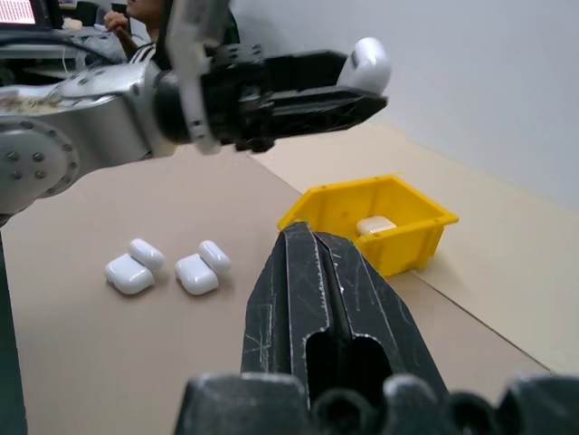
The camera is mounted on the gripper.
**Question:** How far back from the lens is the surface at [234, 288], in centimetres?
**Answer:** Around 38.4 centimetres.

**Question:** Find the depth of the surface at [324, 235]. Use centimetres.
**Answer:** I'd say 8.3 centimetres.

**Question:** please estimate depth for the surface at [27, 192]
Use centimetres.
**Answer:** 22.1 centimetres or so.

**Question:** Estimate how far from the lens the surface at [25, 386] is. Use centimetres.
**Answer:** I'd say 27.6 centimetres.

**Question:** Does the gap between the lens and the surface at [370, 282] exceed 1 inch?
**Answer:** Yes.

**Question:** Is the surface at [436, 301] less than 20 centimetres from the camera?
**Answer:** No.

